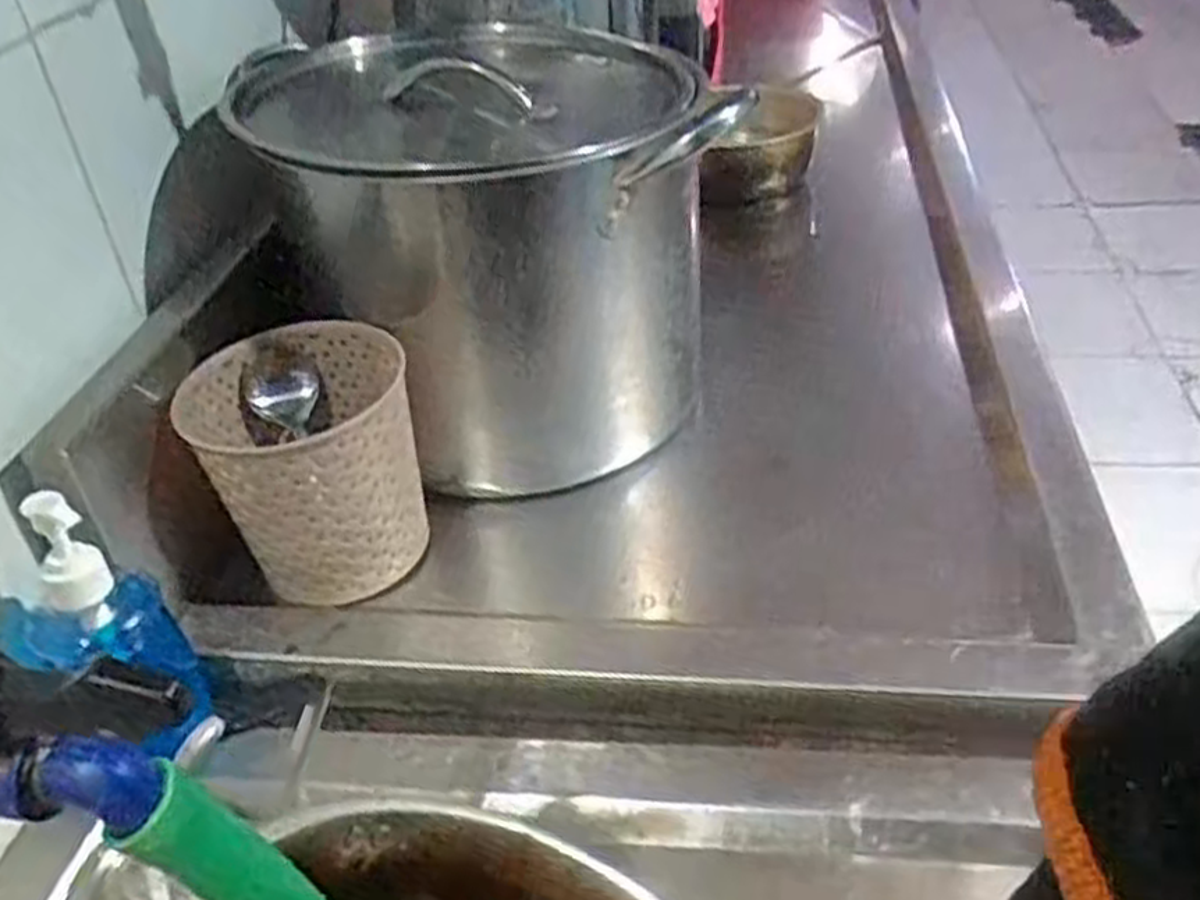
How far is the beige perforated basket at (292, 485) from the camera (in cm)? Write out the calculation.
Opposite edges: (301, 321), (301, 605)
Actual size ≈ 18.3 cm
Size in the image = 605 - 321 = 284 px
Focal length ≈ 1050 px
Depth = focal length · actual size / size in the image = 1050 · 18.3 / 284 = 67.7 cm
